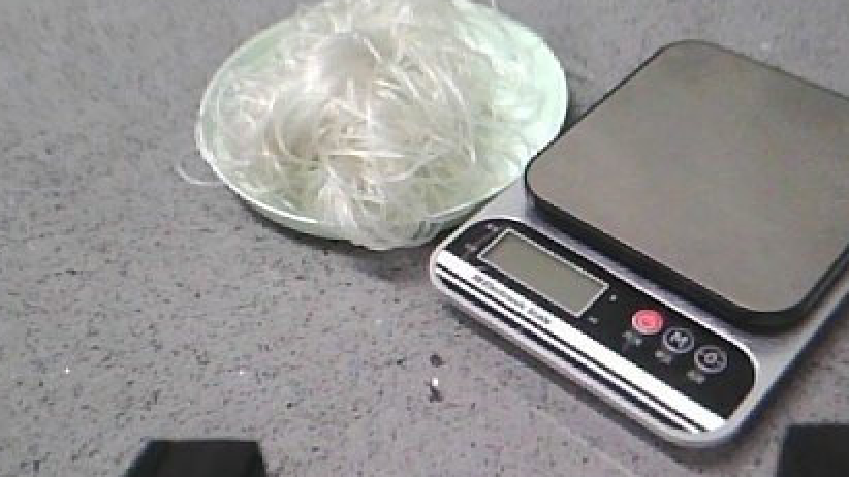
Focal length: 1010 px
the scale breadth (cm): 14.1
lens-to-scale distance (cm): 41.0
